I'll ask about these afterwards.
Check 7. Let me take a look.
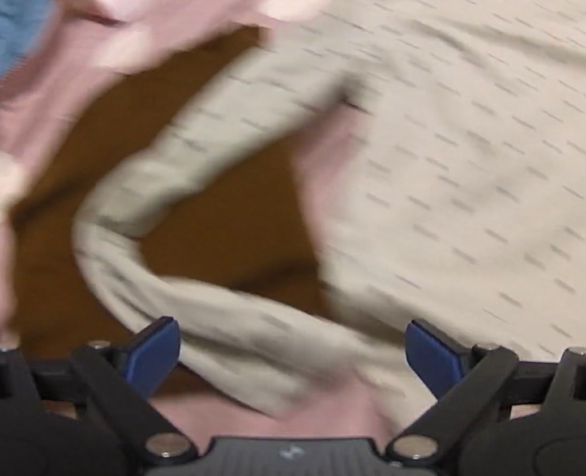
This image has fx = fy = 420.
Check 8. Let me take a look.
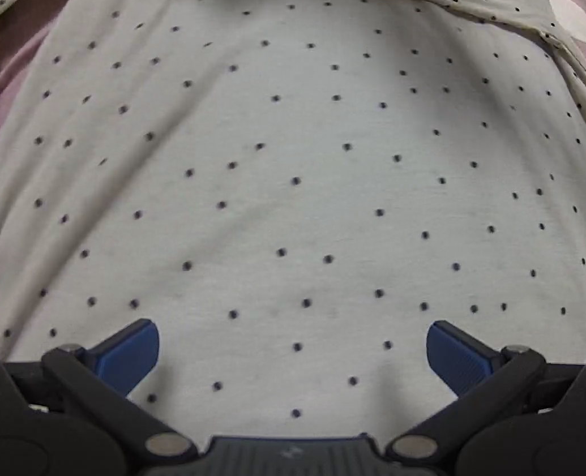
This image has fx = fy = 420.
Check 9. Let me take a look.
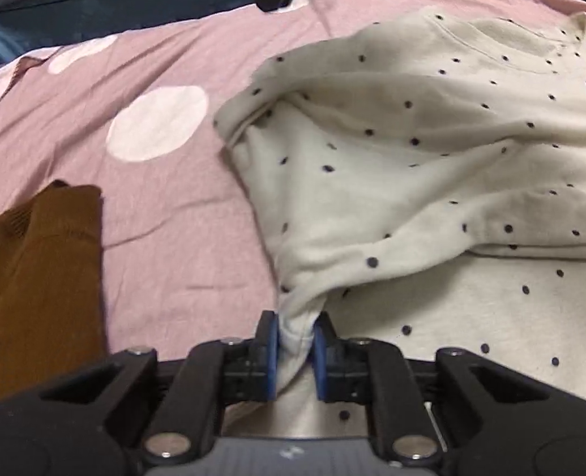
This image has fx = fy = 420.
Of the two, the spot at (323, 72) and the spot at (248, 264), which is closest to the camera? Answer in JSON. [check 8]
{"answer": "spot at (248, 264)"}
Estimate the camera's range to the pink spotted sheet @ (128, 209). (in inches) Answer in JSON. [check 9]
{"answer_in": 8.2}
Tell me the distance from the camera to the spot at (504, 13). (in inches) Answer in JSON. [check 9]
{"answer_in": 12.3}
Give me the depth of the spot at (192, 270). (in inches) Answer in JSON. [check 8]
{"answer_in": 8.0}
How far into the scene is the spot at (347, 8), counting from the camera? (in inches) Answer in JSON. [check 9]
{"answer_in": 12.7}
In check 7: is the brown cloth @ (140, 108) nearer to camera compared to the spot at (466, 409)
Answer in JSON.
{"answer": false}
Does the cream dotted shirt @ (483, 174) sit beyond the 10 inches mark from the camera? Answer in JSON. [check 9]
{"answer": false}
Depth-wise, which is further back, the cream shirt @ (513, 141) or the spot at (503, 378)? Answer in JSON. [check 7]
{"answer": "cream shirt @ (513, 141)"}
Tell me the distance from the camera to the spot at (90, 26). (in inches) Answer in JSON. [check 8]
{"answer_in": 9.1}
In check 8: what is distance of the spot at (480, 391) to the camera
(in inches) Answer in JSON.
{"answer_in": 3.0}
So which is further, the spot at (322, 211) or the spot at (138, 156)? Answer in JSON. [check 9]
{"answer": "spot at (138, 156)"}
